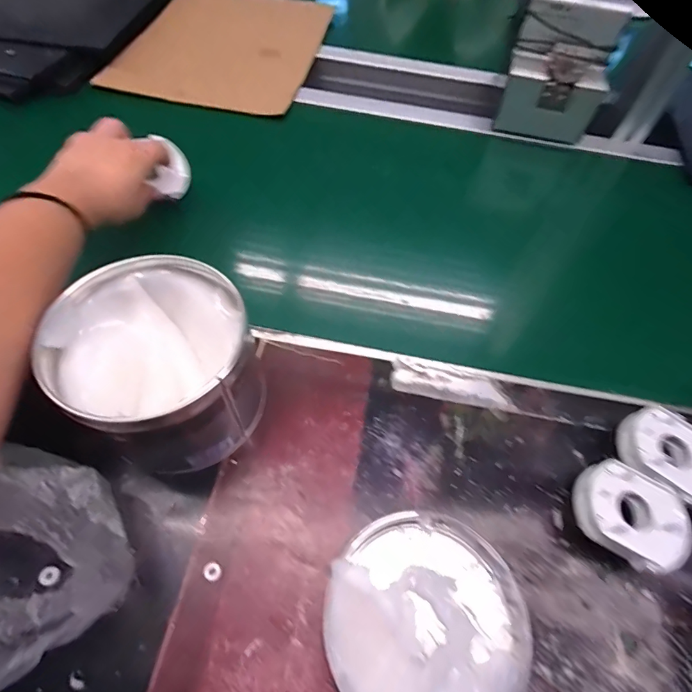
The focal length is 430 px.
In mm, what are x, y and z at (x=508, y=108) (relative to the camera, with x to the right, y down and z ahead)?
(222, -324, 582)

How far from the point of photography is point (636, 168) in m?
0.630

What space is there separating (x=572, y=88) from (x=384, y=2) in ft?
3.358

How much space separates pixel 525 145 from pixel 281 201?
0.371m

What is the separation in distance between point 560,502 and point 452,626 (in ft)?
0.408

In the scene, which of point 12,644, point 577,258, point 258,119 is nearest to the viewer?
point 12,644

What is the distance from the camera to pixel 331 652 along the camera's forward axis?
0.855ft

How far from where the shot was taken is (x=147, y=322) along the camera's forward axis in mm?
324

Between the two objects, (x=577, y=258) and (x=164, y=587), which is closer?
(x=164, y=587)

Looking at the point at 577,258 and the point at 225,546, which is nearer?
the point at 225,546

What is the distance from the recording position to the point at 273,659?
10.50 inches

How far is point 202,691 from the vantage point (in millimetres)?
256

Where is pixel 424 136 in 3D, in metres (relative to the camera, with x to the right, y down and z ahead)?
(0.115, -0.307, 0.624)

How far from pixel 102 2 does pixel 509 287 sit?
806mm

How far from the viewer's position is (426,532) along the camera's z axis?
0.311 metres

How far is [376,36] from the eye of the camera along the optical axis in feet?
4.466

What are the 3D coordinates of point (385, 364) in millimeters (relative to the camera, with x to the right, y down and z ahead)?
(35, 17, 386)

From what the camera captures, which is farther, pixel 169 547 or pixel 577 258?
pixel 577 258

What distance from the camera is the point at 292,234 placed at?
2.347 feet

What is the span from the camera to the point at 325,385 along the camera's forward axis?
0.371m

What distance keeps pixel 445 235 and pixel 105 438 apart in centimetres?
57.8

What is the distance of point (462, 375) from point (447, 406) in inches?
1.49

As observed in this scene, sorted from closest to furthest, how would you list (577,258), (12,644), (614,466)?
(12,644) → (614,466) → (577,258)
